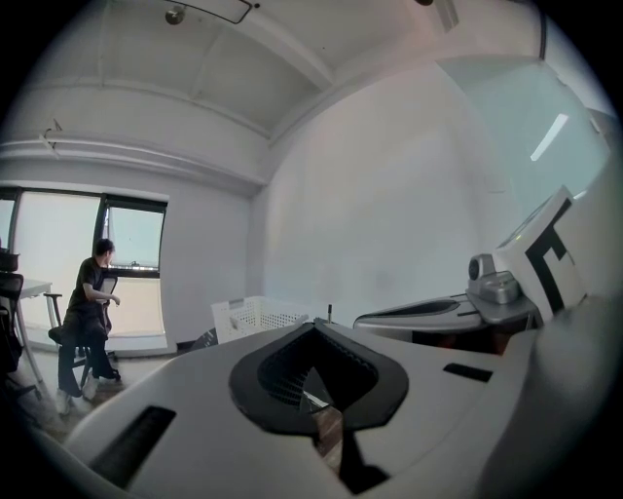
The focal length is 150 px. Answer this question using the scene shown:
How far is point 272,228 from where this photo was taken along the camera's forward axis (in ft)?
4.792

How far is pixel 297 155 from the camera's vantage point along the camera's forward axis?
1.267 metres

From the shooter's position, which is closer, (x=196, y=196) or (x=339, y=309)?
(x=339, y=309)

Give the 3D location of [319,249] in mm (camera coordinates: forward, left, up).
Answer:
(1019, -52, 1)

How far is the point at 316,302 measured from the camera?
1012mm

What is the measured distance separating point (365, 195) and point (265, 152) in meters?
1.970

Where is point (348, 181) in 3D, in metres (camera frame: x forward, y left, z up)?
(0.884, -0.237, 0.442)

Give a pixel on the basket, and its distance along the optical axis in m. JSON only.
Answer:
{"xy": [254, 317], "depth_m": 0.662}

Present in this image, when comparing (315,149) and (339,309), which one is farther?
(315,149)

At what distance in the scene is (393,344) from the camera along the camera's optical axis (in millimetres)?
67

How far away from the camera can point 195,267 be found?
144.0 cm

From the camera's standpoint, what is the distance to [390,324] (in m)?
0.102

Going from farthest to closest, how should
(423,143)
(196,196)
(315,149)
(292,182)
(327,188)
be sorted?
(196,196)
(292,182)
(315,149)
(327,188)
(423,143)

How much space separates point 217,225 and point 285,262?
1.088m

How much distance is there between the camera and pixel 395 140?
669 millimetres

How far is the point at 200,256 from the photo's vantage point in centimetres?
148.4

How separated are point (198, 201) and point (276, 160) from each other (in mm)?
1058

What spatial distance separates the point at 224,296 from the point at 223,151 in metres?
1.882
